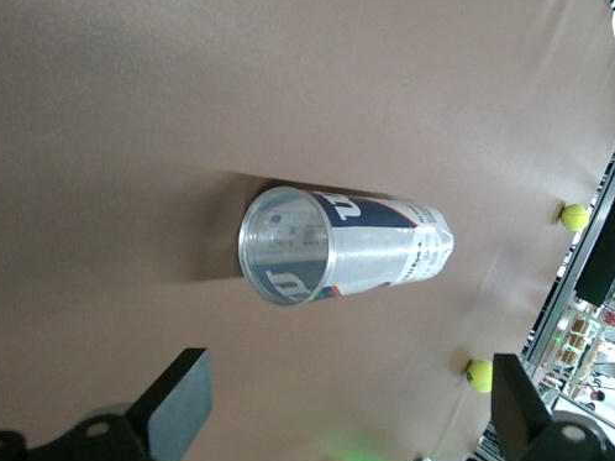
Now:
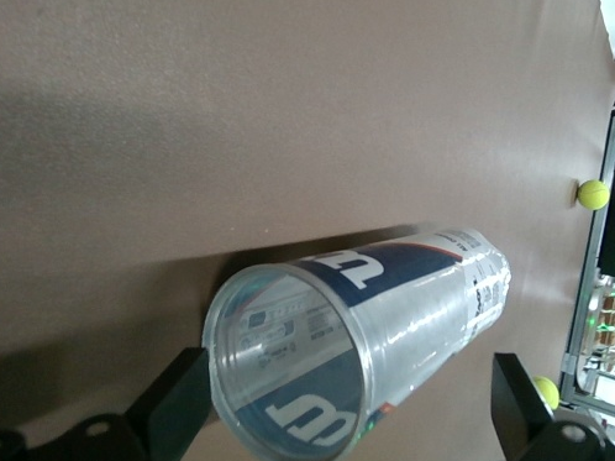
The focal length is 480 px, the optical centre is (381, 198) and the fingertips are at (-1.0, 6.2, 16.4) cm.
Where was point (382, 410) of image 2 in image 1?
[331, 290]
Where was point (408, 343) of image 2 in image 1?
[359, 260]
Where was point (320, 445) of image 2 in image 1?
[290, 299]
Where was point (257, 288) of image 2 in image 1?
[283, 200]
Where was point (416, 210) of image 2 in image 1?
[399, 183]
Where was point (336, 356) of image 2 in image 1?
[314, 260]
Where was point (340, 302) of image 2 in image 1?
[328, 222]
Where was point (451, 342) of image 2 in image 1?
[388, 274]
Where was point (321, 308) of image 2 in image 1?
[315, 227]
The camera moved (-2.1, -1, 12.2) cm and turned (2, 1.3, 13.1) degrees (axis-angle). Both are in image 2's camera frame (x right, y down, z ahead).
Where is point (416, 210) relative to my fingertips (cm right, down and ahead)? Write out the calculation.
In image 1: (399, 183)
Lens distortion: small
Corrected for the turn = (399, 183) rotated by (-2, -1.3, -13.1) degrees = (386, 197)
Disparity in x = 386 - 416 = -30 px
Pixels from centre = 386 - 381 = 5 px
Depth = (focal length * move right - pixels from centre * move ahead) / disparity = (480 * (-2.1) - 5 * 12.2) / (-30) = (-1008 - 61) / (-30) = -1069 / (-30) = 35.6 cm
Right of the camera = (x - centre x) * depth / focal length = (416 - 381) * 35.6 / 480 = 2.6 cm
Down from the camera = (y - centre y) * depth / focal length = (210 - 198) * 35.6 / 480 = 0.9 cm
From the fingertips = (right, down, depth) - fingertips = (2.6, 0.9, 35.6) - (-1.0, 6.2, 16.4) = (3.6, -5.3, 19.2) cm
Between the fingers? no
